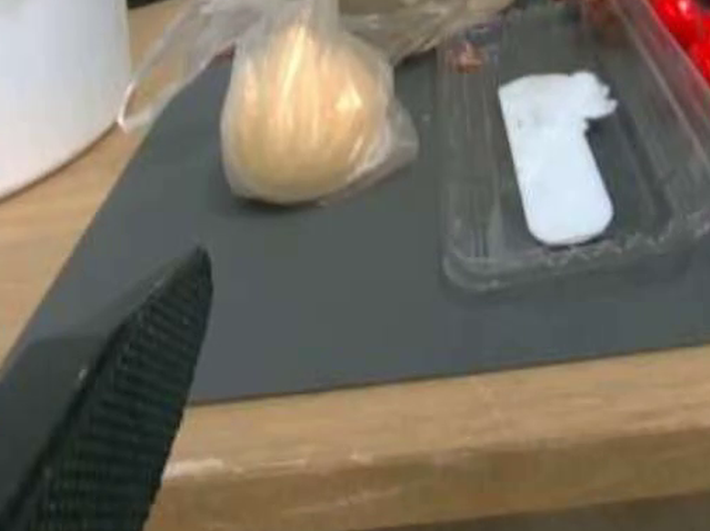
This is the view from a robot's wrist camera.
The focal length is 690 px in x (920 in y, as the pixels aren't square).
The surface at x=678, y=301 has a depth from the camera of 226 millimeters.
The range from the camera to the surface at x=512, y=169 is 297 millimeters.
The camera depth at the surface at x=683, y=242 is 228 millimeters.
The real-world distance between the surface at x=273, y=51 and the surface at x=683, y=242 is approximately 183 millimeters.
